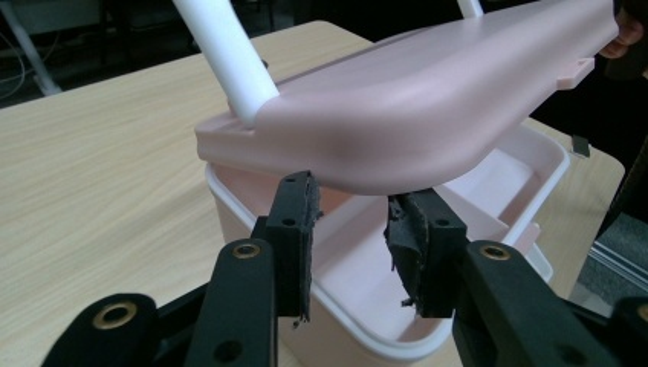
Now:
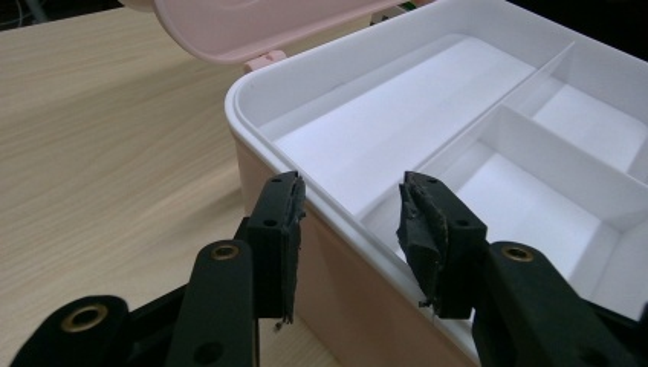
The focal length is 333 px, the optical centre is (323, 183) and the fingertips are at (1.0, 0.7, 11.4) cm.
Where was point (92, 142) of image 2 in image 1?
[101, 194]
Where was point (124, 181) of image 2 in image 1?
[128, 225]
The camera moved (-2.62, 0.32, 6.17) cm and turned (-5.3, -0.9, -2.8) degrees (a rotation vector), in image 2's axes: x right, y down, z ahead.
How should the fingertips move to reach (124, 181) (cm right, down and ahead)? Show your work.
Match in image 1: (128, 225)
Lens distortion: small
Without the rotation = (128, 225) rotated by (5.3, 0.9, 2.8) degrees = (135, 184)
Shift in x = 135 - 124 = 11 px
Pixels from centre = 135 - 323 = -188 px
Depth = (focal length · move right - pixels from centre · move ahead) / shift = (333 · (-2.62) - (-188) · 6.17) / 11 = (-872.46 - (-1159.96)) / 11 = 287.5 / 11 = 26.1 cm
Right of the camera = (x - centre x) · depth / focal length = (124 - 323) · 26.1 / 333 = -15.6 cm
Down from the camera = (y - centre y) · depth / focal length = (181 - 183) · 26.1 / 333 = -0.2 cm
Offset = (right, down, depth) - fingertips = (-15.6, -0.2, 26.1) - (1.0, 0.7, 11.4) = (-16.6, -0.9, 14.7) cm
Between the fingers? no
